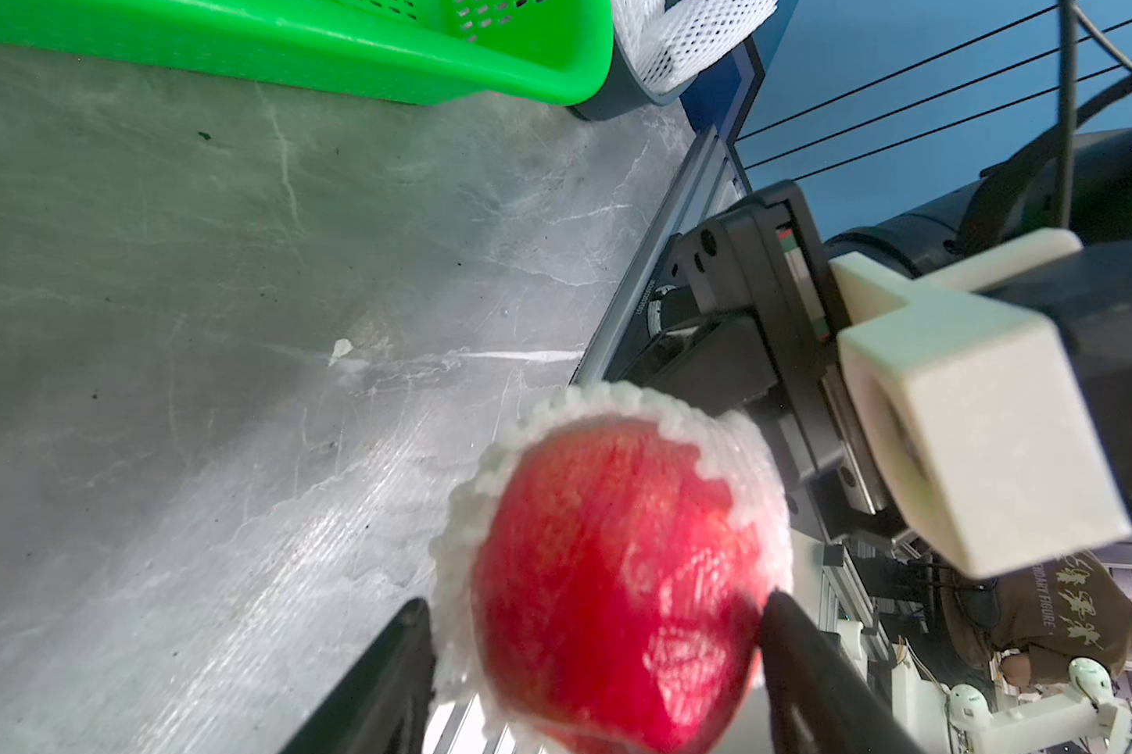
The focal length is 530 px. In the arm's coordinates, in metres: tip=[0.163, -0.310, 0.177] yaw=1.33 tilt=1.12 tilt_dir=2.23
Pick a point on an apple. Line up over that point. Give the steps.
Apple: at (614, 598)
Where the gripper would land: (600, 622)
Error right in the image ≈ -0.004 m
Error up in the image ≈ 0.004 m
Image right, in the arm's axes = (cos(yaw), sin(yaw)) = (cos(1.33), sin(1.33)) = (0.238, 0.971)
Image up, in the arm's axes = (-sin(yaw), cos(yaw)) = (-0.971, 0.238)
Move = error right * image right + error up * image up = -0.004 * (0.238, 0.971) + 0.004 * (-0.971, 0.238) = (-0.005, -0.003) m
New position = tip + move = (0.163, -0.310) + (-0.005, -0.003) = (0.158, -0.313) m
Length of the move = sqrt((-0.005)^2 + (-0.003)^2) = 0.006 m
Lined up before moving (within 0.02 m)? 0.006 < 0.02, so yes
